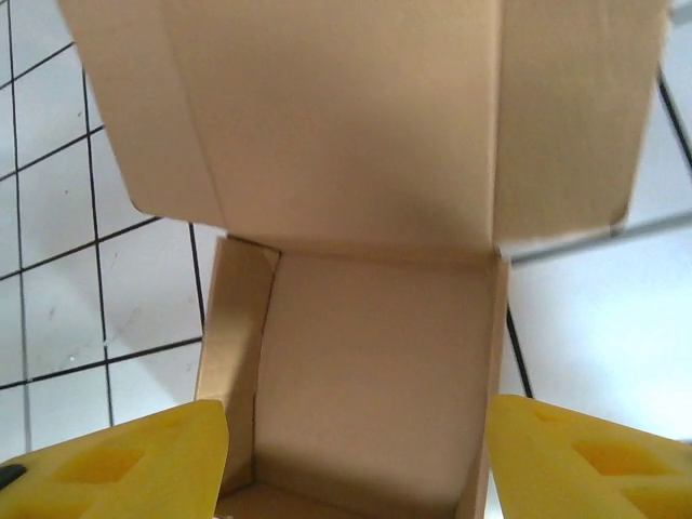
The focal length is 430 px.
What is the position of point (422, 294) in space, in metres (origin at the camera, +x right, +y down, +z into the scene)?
(0.044, 0.017, 0.244)

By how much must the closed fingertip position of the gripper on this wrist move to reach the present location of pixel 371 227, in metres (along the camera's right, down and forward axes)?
(0.010, -0.052, 0.110)

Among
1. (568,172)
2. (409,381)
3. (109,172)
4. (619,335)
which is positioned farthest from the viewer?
(109,172)

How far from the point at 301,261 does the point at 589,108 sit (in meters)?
0.181

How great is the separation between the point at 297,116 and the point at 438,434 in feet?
0.587

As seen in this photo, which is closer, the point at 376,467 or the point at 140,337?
the point at 376,467

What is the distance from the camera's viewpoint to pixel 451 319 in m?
0.236

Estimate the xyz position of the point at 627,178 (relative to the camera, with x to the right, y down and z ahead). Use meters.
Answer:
(0.097, -0.029, 0.146)

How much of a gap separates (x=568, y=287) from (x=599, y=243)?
0.026 m

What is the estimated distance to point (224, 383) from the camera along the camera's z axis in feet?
0.827

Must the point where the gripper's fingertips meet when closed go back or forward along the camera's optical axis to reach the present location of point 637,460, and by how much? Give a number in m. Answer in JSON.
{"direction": "back", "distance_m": 0.026}

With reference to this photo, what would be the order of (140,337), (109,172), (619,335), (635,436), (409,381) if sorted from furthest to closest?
(109,172) → (140,337) → (409,381) → (619,335) → (635,436)

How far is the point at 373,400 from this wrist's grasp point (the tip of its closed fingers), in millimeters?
162

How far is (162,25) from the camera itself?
18.5 centimetres

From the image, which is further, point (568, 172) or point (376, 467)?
point (376, 467)

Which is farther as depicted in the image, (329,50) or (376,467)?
(376,467)

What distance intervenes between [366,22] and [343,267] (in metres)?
0.142

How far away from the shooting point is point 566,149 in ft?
0.488

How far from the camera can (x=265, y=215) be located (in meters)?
0.221

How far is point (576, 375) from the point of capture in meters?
0.211

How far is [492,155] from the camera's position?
16.2cm

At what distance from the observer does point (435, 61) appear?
15.3 centimetres

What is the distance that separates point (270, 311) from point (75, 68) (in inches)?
12.07

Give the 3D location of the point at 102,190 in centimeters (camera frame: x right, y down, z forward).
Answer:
(-20.3, -6.1, 35.4)

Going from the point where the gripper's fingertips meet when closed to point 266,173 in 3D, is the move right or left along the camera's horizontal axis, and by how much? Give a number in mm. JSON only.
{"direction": "left", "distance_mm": 40}

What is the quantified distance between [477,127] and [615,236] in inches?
4.21

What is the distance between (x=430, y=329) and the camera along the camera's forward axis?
24.0 cm
